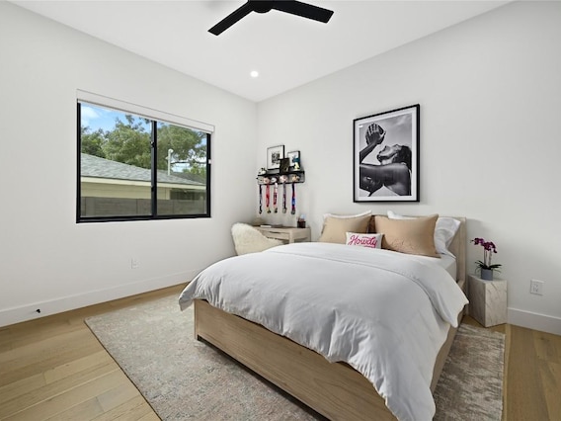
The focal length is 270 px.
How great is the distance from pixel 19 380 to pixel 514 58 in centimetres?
429

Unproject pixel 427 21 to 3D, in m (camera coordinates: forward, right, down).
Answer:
(2.54, 1.37, -1.78)

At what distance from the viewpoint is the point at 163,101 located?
3.29 metres

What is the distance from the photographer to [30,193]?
2.36 meters

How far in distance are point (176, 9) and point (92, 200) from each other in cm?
204

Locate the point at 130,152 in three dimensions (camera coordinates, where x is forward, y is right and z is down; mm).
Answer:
(3156, -1770, -682)

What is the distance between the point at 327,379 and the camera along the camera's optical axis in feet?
4.09

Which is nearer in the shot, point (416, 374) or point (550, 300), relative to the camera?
point (416, 374)

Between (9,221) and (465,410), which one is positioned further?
(9,221)

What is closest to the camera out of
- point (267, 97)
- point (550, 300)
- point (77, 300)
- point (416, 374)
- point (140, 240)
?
point (416, 374)

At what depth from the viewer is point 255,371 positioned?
1.59 metres

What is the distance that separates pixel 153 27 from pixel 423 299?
3207mm

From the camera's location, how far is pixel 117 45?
2890mm

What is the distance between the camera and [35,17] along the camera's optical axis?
2385 millimetres

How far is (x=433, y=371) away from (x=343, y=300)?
0.53 meters

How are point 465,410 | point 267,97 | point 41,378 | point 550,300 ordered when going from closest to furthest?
point 465,410 → point 41,378 → point 550,300 → point 267,97

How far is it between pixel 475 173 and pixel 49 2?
13.2 feet

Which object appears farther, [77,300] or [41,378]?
[77,300]

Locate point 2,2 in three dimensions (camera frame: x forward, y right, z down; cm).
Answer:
(223, -233, -174)

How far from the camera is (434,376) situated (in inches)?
54.8

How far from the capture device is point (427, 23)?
2.57 metres

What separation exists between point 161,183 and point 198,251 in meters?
1.02

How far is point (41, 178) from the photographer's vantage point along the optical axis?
2426 mm
